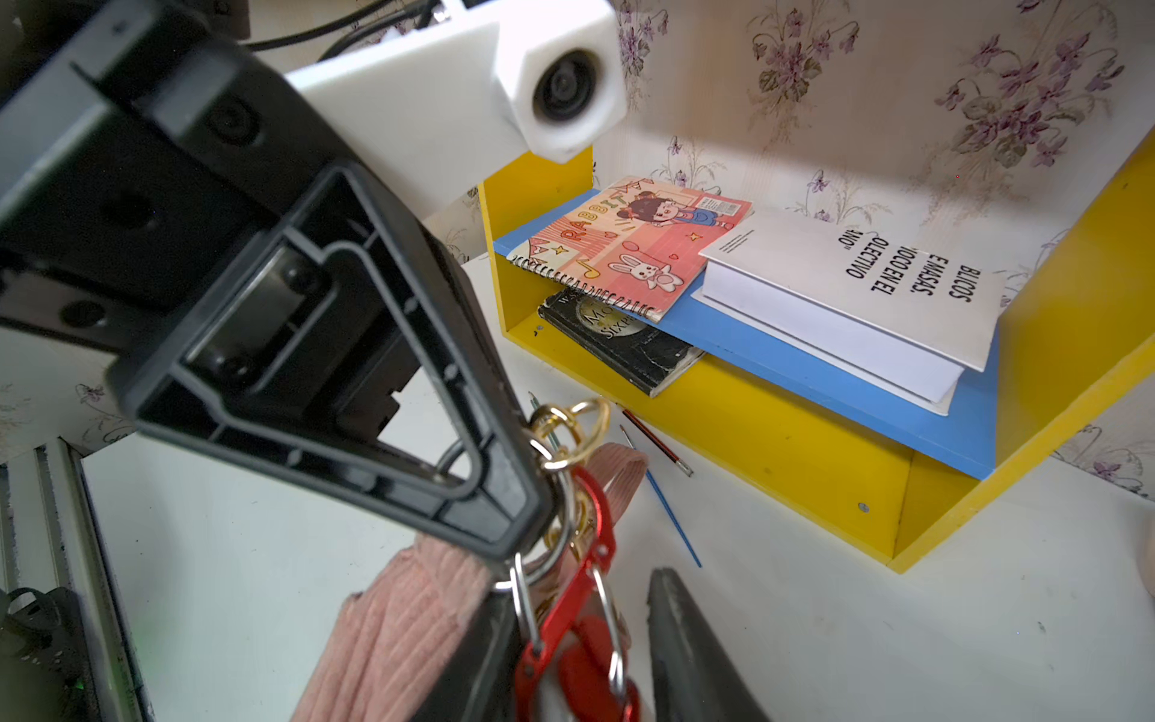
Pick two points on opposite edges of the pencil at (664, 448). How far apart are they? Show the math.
Physical size ≈ 10.4 cm
Edges: (622, 409), (692, 474)
Size in the image = √((692 - 622)² + (474 - 409)²) = 96 px
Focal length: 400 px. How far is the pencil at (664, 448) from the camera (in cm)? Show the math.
Depth = focal length × physical size / size in the image = 400 × 10.4 / 96 = 43.3 cm
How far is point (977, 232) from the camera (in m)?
0.436
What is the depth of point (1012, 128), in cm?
38.7
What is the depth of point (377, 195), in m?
0.086
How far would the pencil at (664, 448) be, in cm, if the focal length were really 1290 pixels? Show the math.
Depth = focal length × physical size / size in the image = 1290 × 10.4 / 96 = 139.8 cm
